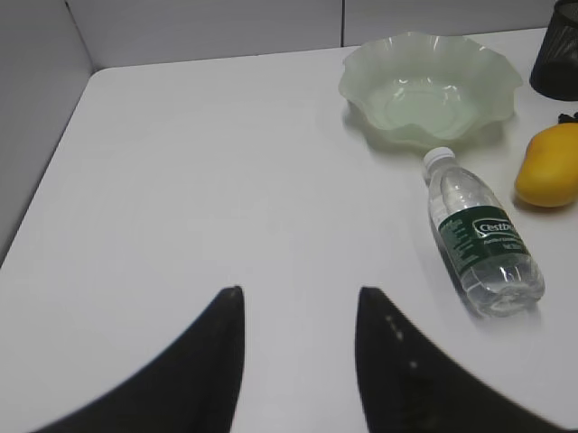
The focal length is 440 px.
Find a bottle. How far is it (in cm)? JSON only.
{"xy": [498, 272], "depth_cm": 34.0}
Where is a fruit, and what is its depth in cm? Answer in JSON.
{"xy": [546, 182], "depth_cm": 42.2}
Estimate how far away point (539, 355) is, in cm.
34.9
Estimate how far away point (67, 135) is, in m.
0.589
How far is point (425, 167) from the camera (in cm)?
47.0
